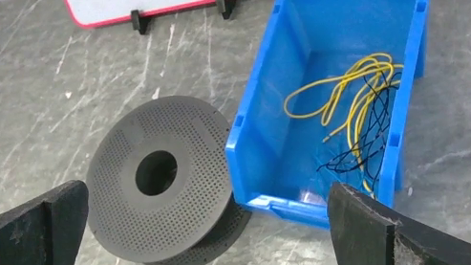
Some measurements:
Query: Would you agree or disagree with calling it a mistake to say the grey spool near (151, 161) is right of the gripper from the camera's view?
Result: Agree.
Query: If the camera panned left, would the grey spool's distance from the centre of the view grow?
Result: No.
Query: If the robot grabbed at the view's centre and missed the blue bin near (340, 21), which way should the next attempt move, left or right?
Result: Right.
